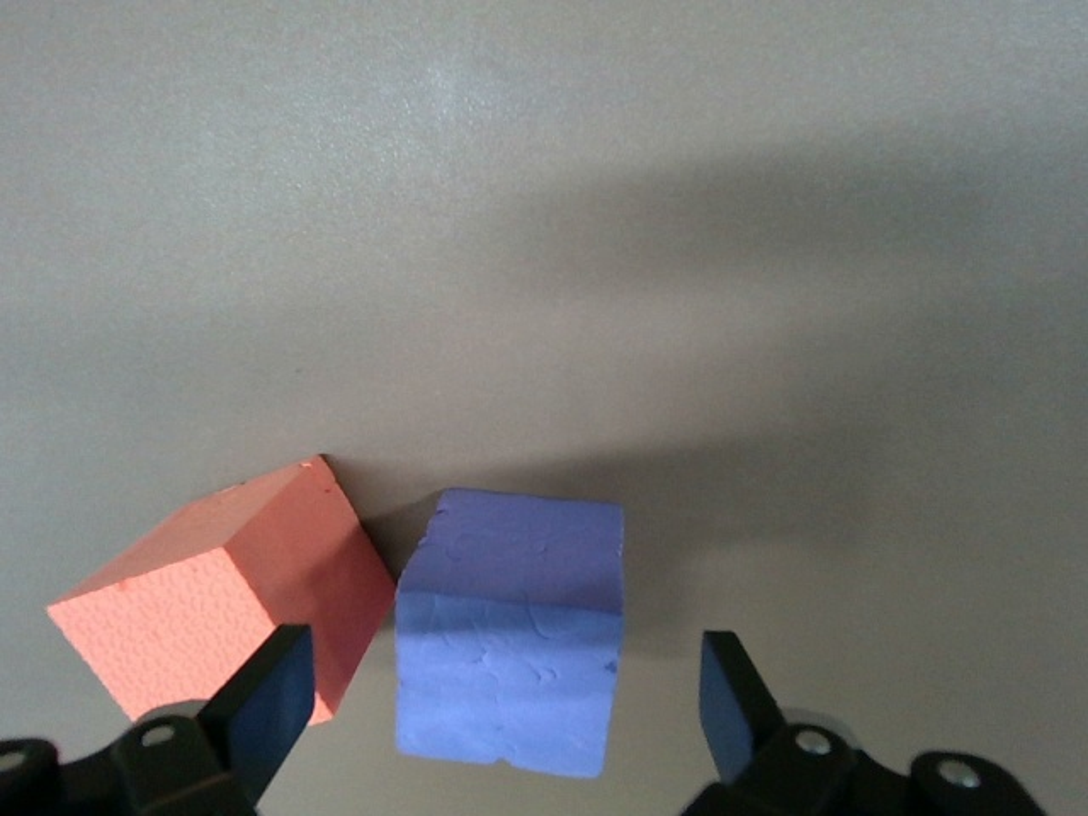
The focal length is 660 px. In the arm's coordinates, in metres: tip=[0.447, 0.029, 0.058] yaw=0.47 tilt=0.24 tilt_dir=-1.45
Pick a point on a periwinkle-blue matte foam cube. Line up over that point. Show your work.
Periwinkle-blue matte foam cube: at (512, 582)
Spot straight below the gripper: (513, 639)
Offset right in the picture ≈ -0.001 m
Offset up in the picture ≈ 0.012 m
Picture right, in the arm's axes = (cos(yaw), sin(yaw)) = (cos(0.47), sin(0.47)) = (0.892, 0.453)
Picture up, in the arm's axes = (-sin(yaw), cos(yaw)) = (-0.453, 0.892)
Move = offset right · picture right + offset up · picture up = -0.001 · (0.892, 0.453) + 0.012 · (-0.453, 0.892) = (-0.006, 0.010) m
Goal = tip + move = (0.447, 0.029) + (-0.006, 0.010) = (0.441, 0.039) m
Length of the move = √((-0.006)² + 0.010²) = 0.012 m
Lined up before moving (within 0.02 m)? 0.012 < 0.02, so yes
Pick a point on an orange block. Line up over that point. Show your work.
Orange block: at (274, 551)
Spot straight below the gripper: (513, 639)
Offset right in the picture ≈ -0.068 m
Offset up in the picture ≈ 0.018 m
Picture right, in the arm's axes = (cos(yaw), sin(yaw)) = (cos(0.47), sin(0.47)) = (0.892, 0.453)
Picture up, in the arm's axes = (-sin(yaw), cos(yaw)) = (-0.453, 0.892)
Move = offset right · picture right + offset up · picture up = -0.068 · (0.892, 0.453) + 0.018 · (-0.453, 0.892) = (-0.069, -0.015) m
Goal = tip + move = (0.447, 0.029) + (-0.069, -0.015) = (0.378, 0.014) m
Length of the move = √((-0.069)² + (-0.015)²) = 0.071 m
Lined up before moving (within 0.02 m)? 0.071 ≥ 0.02, so no
